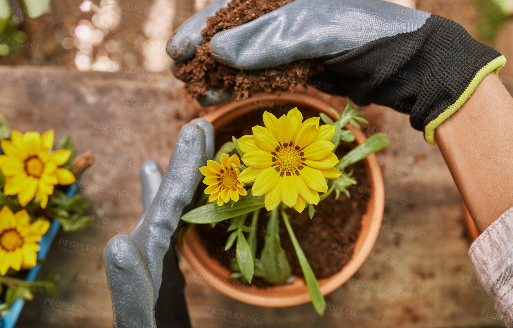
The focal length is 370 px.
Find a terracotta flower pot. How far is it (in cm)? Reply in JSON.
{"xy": [298, 285], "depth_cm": 31.0}
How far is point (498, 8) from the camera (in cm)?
43.3
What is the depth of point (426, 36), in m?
0.247
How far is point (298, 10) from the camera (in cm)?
26.0
